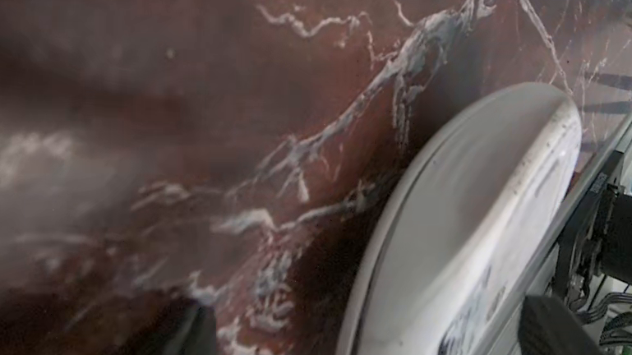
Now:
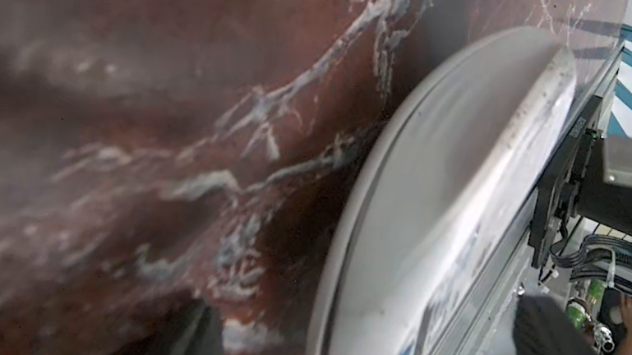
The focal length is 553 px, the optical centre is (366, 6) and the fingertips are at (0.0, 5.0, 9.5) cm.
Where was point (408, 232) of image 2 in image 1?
[424, 269]
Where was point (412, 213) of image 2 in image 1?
[427, 252]
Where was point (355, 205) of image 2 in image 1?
[376, 245]
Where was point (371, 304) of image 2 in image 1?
[390, 335]
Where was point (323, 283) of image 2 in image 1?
[347, 316]
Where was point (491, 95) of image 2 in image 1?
[499, 146]
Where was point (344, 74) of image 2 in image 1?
[366, 125]
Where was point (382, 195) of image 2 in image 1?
[400, 236]
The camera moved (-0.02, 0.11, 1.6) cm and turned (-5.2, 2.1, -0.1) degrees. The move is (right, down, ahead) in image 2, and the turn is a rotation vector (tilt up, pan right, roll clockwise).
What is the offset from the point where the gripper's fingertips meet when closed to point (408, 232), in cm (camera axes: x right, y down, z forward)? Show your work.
Match in image 1: (424, 269)
Lens distortion: small, but non-square pixels can throw off triangulation
Estimated depth ~ 10.6 cm
Right of the camera ~ 0.8 cm
Down from the camera ~ 4.1 cm
From the fingertips = (right, down, depth) - fingertips = (0.8, 4.1, 10.6) - (0.0, 5.0, 9.5) = (0.8, -0.9, 1.1) cm
Between the fingers? maybe
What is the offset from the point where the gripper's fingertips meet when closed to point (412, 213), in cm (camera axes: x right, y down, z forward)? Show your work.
Match in image 1: (427, 252)
Lens distortion: small, but non-square pixels can throw off triangulation
Estimated depth ~ 10.8 cm
Right of the camera ~ 0.9 cm
Down from the camera ~ 3.8 cm
From the fingertips = (right, down, depth) - fingertips = (0.9, 3.8, 10.8) - (0.0, 5.0, 9.5) = (0.9, -1.2, 1.3) cm
Between the fingers? no
